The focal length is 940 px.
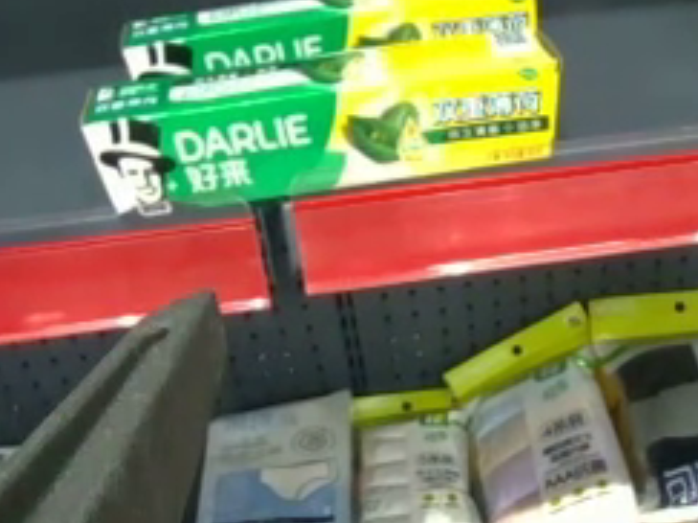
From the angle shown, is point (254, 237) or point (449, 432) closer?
point (254, 237)

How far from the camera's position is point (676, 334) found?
776 mm

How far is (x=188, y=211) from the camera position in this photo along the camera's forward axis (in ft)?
1.331

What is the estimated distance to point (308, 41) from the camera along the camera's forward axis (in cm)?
43.7

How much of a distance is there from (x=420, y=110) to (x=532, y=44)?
5.2 centimetres

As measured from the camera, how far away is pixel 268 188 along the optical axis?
40.0cm

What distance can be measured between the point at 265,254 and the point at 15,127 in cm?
15.3

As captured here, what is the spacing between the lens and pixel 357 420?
32.34 inches

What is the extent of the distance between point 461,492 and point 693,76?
408 mm

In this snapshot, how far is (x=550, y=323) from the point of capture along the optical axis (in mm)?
804

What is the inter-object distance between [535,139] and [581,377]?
39.9cm

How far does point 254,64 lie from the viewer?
438 millimetres

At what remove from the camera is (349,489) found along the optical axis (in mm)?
744

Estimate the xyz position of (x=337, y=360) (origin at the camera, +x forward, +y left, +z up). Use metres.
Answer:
(0.845, 0.010, -0.088)

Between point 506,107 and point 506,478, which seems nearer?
point 506,107

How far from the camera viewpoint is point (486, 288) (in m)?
0.810

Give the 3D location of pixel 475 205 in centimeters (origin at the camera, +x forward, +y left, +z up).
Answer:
(39.8, -5.2, 2.3)

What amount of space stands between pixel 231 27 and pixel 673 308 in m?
0.500

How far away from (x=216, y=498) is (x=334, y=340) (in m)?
0.168

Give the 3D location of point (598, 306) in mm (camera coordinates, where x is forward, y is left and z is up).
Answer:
(802, -214, -38)
